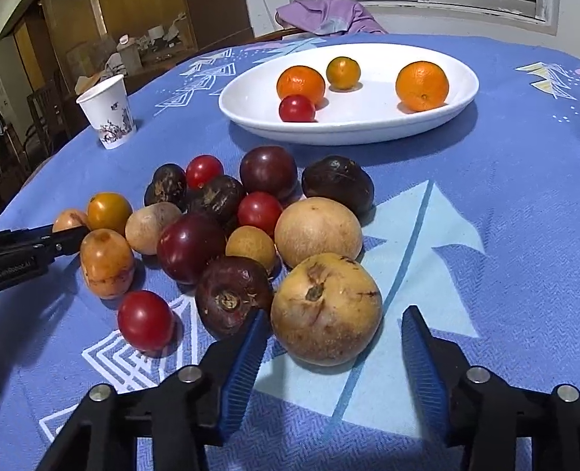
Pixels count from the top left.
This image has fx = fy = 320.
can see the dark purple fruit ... true
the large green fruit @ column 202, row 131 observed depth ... not in this picture
